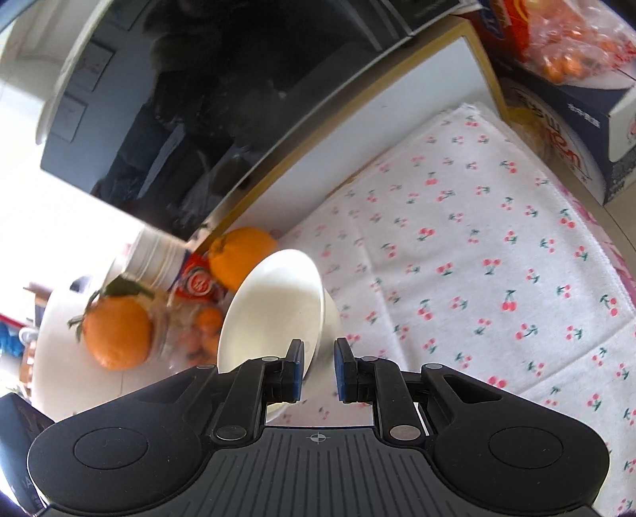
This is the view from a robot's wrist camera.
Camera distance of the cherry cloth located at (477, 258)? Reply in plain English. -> Estimated at 23.5 cm.
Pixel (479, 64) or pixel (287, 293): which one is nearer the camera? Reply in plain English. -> Pixel (287, 293) is in front.
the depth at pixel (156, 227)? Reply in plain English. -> Around 33.9 cm.
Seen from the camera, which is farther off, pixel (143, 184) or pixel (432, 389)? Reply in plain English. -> I'd go with pixel (143, 184).
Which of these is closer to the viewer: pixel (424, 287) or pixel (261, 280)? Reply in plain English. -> Going with pixel (261, 280).
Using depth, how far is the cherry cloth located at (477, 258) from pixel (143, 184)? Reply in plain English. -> That's roughly 35.7 cm.
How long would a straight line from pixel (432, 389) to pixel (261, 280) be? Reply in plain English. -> Looks like 14.4 cm.
